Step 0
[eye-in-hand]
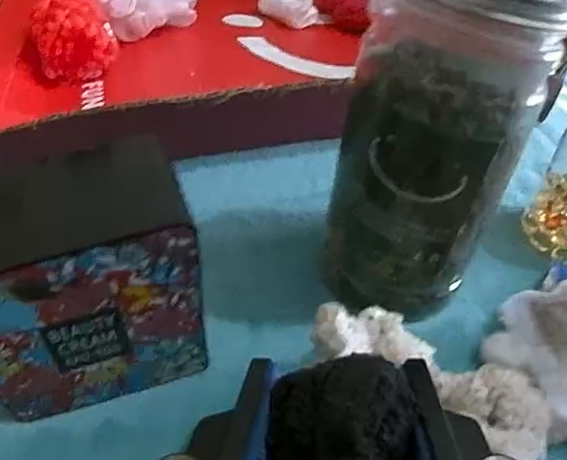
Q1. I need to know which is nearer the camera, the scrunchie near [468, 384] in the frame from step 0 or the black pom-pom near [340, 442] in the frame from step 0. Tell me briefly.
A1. The black pom-pom.

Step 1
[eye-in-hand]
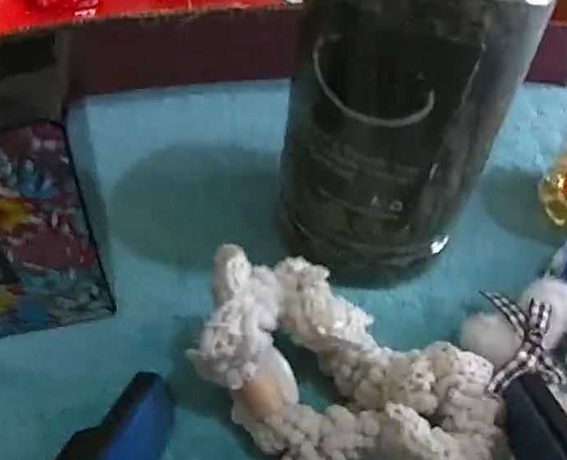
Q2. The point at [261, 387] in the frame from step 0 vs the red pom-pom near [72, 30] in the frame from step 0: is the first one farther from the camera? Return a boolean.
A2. False

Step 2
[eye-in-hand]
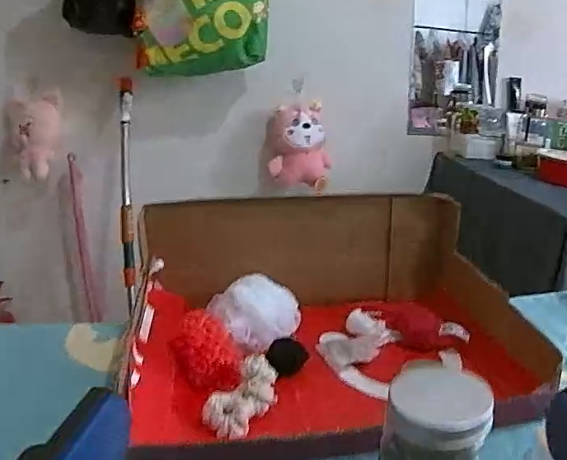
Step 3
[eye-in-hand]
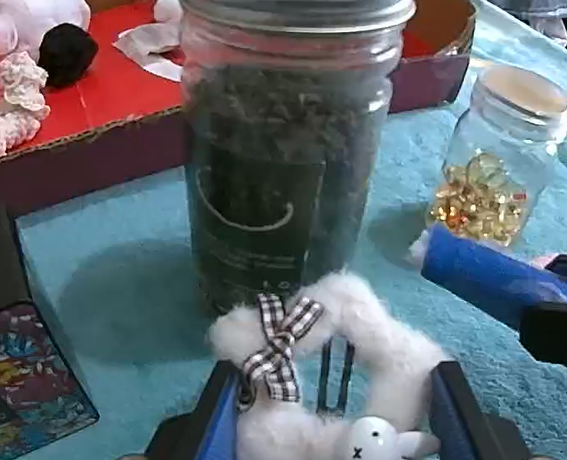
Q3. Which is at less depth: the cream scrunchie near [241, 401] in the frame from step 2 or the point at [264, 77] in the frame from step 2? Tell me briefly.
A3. That would be the cream scrunchie near [241, 401] in the frame from step 2.

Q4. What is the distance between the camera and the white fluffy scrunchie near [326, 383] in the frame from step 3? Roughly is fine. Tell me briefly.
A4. Approximately 0.13 meters.

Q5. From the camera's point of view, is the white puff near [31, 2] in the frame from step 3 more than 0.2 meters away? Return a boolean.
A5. True

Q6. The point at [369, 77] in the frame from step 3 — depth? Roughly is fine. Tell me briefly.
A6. Roughly 0.11 meters.

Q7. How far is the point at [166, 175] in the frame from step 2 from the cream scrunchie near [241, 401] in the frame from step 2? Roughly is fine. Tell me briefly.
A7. I'd say 1.12 meters.

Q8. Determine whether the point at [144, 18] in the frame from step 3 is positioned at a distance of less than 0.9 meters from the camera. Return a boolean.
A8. True

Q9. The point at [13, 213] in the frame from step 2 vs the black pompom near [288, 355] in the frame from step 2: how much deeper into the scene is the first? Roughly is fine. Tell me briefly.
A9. Approximately 0.95 meters.

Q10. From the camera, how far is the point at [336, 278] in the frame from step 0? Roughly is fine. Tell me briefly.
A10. The point at [336, 278] in the frame from step 0 sits about 0.18 meters away.

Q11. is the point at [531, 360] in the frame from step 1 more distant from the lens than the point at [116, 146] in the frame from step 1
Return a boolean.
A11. False

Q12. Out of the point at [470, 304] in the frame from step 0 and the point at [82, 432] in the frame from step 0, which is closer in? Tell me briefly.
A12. The point at [82, 432] in the frame from step 0, it seems.

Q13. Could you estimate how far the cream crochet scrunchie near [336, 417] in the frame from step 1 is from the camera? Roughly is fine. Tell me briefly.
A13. I'd estimate 0.10 meters.

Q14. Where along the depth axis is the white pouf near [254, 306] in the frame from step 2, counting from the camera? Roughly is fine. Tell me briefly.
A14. Somewhere near 0.49 meters.

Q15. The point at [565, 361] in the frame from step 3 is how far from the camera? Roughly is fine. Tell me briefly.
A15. Roughly 0.12 meters.

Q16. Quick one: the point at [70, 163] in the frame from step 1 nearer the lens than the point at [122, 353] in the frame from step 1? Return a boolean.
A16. True

